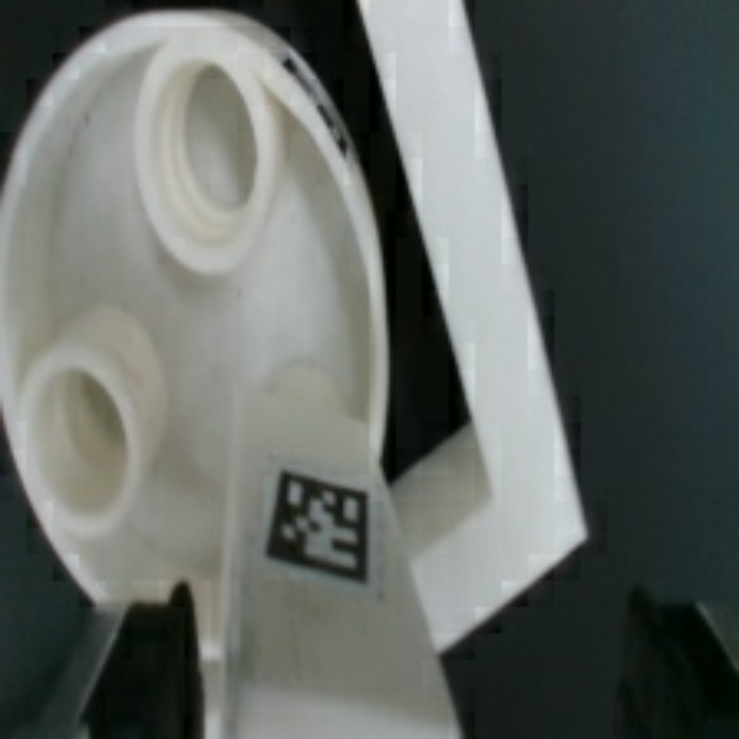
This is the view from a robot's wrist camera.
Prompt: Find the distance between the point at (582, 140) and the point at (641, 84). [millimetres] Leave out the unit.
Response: 18

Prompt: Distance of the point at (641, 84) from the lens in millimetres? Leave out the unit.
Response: 149

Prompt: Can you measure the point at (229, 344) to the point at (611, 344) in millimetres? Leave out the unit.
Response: 119

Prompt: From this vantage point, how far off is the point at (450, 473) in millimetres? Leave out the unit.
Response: 159

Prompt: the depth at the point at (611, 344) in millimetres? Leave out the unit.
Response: 165

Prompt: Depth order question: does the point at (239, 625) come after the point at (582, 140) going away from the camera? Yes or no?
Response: No.

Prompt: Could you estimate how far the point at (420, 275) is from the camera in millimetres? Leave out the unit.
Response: 157

